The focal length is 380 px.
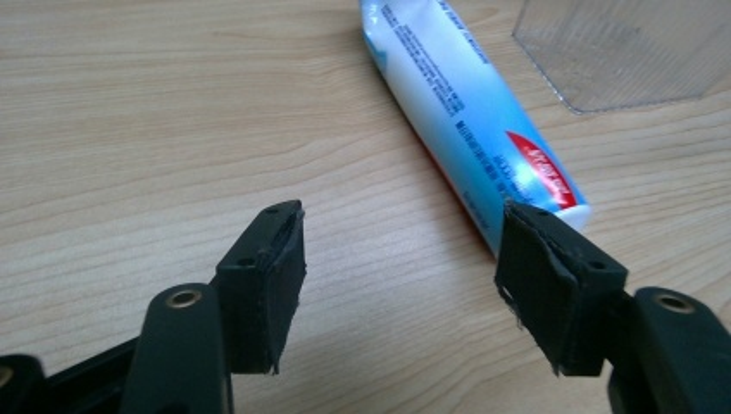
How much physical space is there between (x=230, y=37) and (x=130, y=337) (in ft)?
0.554

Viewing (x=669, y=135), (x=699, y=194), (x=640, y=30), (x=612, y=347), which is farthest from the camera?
(x=669, y=135)

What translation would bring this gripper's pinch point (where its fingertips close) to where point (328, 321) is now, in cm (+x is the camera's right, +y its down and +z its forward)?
(-2.3, 3.4, 2.2)

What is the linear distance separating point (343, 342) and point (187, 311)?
80mm

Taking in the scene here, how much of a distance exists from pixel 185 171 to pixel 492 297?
140 millimetres

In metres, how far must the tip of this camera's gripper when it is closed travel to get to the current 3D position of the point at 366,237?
0.043

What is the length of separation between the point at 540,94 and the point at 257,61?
16.3 centimetres

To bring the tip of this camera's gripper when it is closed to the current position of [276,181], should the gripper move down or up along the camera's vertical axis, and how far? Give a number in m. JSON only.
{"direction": "up", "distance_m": 0.019}

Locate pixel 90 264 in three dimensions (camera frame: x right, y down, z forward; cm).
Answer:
(-10.2, 2.1, 13.8)

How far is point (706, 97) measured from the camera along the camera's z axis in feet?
0.761

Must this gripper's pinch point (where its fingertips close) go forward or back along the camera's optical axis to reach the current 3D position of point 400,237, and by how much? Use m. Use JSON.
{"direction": "forward", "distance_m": 0.044}

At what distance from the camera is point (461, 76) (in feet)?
0.528

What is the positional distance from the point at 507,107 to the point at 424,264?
0.071 meters

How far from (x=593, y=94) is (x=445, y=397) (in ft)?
0.572

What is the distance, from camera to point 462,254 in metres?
0.156

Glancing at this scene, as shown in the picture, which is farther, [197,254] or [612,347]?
[197,254]

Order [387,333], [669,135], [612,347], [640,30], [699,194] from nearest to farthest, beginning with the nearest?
[612,347]
[387,333]
[640,30]
[699,194]
[669,135]

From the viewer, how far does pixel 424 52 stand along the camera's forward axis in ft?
0.570

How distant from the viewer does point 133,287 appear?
0.135 meters

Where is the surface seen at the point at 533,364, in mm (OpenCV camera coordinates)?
(61, 57, 135)

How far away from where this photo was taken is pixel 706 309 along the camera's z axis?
0.202ft

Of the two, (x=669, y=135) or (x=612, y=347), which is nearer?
(x=612, y=347)

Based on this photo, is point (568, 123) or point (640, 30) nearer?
point (640, 30)

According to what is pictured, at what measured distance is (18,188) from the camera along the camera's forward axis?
0.151m

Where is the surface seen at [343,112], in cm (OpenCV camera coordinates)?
(-1.1, -4.9, 19.3)

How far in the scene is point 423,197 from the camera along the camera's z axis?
169 millimetres

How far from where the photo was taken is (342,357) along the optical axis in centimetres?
13.0
